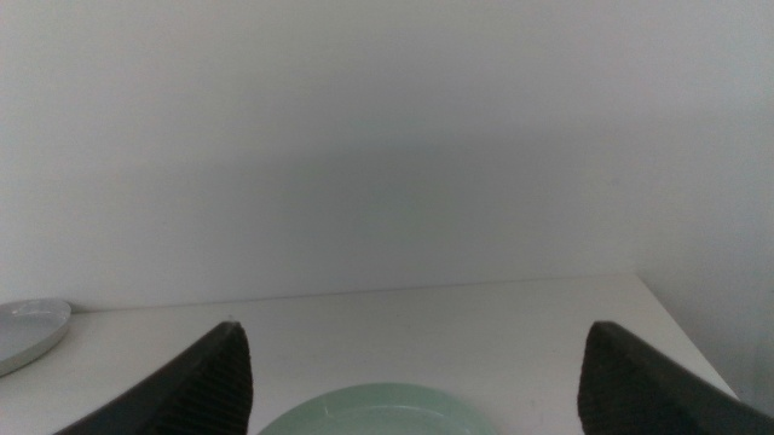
### Along the approach axis only, how far from the fingertips to the green bowl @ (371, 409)? Tell me briefly.
That'd be 262 mm.

### If the gripper were to line up with the green bowl, would it shift left or right? Tell me briefly.
Easy: left.

### Up or down in the image to point at the green bowl? Tell me briefly.
Down, in its own frame.

